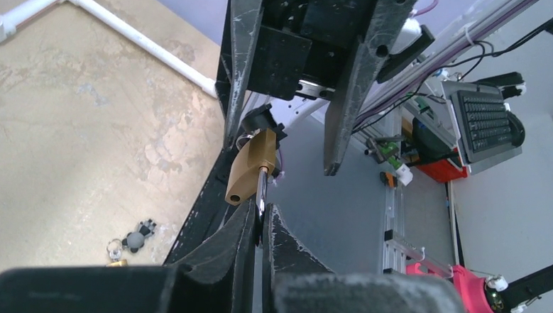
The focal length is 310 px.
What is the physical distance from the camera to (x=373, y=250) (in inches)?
31.47

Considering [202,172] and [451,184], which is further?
[451,184]

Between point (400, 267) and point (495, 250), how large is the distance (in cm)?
214.5

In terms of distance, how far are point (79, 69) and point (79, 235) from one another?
1.048 ft

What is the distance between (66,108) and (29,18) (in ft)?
0.611

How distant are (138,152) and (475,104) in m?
0.692

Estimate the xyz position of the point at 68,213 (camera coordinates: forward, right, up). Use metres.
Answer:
(0.466, -0.321, -0.087)

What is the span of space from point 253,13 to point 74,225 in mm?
455

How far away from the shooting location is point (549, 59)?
2063mm

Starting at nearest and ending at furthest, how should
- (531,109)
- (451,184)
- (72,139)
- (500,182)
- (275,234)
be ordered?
(275,234)
(72,139)
(531,109)
(500,182)
(451,184)

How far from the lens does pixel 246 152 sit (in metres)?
0.173

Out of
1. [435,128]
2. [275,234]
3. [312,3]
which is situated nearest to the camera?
[275,234]

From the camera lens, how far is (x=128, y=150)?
0.563 metres

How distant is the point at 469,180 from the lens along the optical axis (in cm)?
288.5

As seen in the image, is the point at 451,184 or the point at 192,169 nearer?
the point at 192,169

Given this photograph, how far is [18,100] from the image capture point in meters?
0.497

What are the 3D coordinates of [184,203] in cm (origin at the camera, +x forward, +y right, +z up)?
(57.9, -17.4, -8.9)

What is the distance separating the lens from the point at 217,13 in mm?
800

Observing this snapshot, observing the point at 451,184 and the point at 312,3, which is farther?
the point at 451,184

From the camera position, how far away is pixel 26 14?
546 mm

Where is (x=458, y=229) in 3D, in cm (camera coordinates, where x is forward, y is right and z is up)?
(274.8, 165.3, -66.5)

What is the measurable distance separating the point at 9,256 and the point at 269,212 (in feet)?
1.538

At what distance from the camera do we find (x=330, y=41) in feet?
0.674
